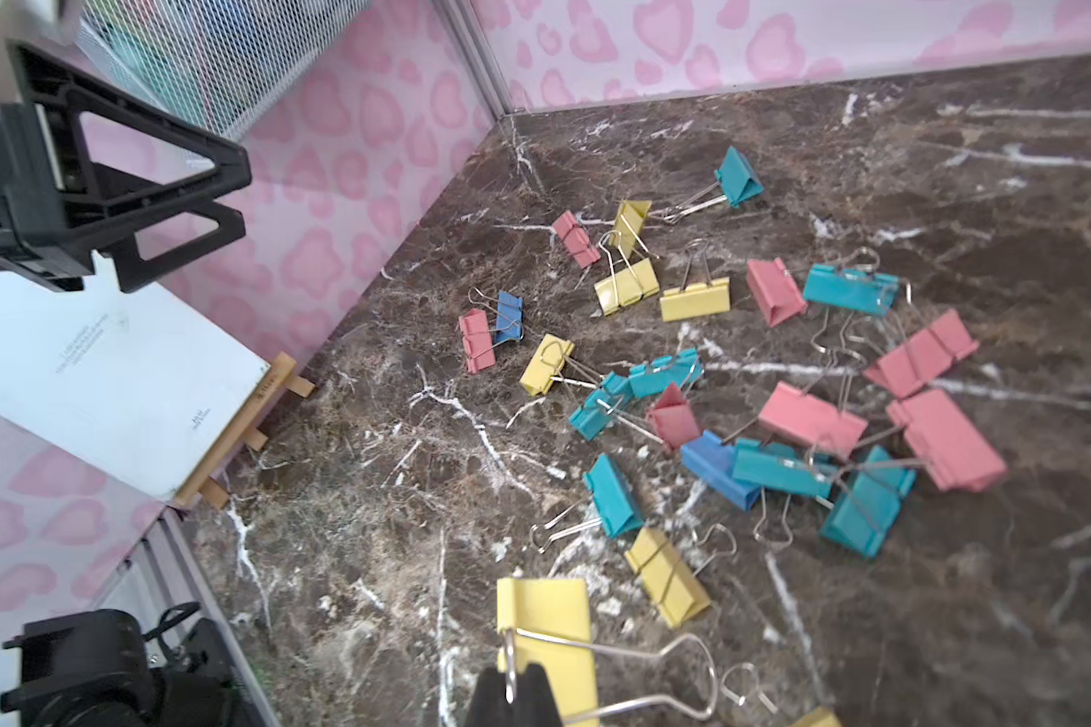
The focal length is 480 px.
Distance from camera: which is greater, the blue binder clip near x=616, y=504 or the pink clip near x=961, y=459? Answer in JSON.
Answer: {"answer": "blue binder clip"}
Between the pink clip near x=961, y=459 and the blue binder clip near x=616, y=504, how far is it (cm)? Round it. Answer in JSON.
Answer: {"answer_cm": 18}
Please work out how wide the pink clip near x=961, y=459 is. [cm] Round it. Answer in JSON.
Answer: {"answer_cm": 3}
